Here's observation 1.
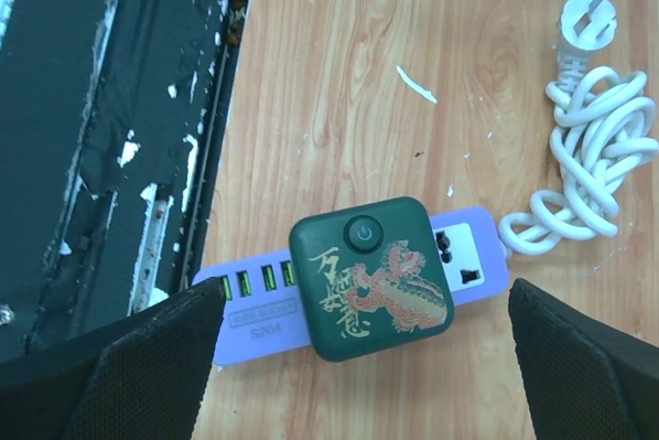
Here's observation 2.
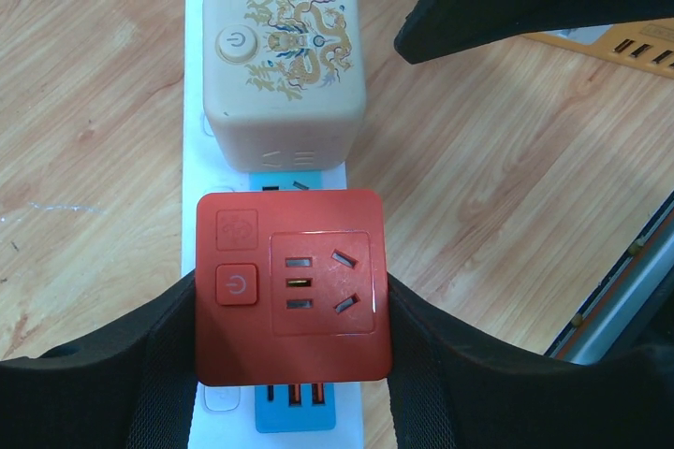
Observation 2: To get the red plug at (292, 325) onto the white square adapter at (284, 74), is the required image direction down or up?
up
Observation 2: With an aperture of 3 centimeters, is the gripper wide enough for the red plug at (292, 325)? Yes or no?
no
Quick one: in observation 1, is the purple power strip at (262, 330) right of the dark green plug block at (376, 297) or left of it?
left
